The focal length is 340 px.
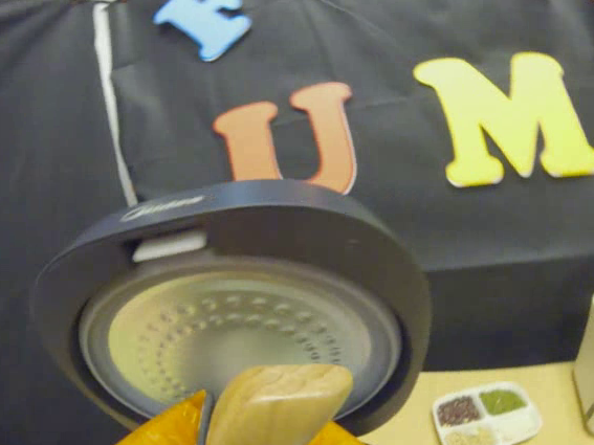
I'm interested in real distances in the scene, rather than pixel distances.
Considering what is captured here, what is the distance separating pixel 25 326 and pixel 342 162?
3.086ft

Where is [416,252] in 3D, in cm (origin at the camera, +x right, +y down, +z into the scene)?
(24.3, 6.3, 65.2)

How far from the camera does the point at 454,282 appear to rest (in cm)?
62.2

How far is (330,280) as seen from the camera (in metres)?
0.136

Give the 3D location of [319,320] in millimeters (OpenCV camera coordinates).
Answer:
(11, 51, 150)

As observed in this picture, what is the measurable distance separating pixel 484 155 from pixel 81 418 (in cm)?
125.1

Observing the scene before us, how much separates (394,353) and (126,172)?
0.794 meters

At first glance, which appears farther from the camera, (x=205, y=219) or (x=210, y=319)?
(x=210, y=319)

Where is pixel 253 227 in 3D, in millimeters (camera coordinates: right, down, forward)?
(-16, 2, 122)

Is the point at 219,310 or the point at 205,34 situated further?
the point at 205,34

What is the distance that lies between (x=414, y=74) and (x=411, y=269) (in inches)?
26.45

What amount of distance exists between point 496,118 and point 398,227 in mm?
347

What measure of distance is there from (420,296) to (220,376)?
0.364ft

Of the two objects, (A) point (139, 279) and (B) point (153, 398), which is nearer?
(A) point (139, 279)

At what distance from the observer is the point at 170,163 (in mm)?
735

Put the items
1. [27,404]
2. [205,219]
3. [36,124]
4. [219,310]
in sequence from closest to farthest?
[205,219]
[219,310]
[27,404]
[36,124]

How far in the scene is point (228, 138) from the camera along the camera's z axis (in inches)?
29.09

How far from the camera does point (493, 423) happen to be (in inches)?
13.47

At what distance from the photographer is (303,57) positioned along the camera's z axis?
2.316 feet

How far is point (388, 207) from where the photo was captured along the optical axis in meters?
0.668

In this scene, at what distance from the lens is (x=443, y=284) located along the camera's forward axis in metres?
0.631

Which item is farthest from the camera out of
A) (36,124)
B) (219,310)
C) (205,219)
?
(36,124)

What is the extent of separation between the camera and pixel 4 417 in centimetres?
45.5
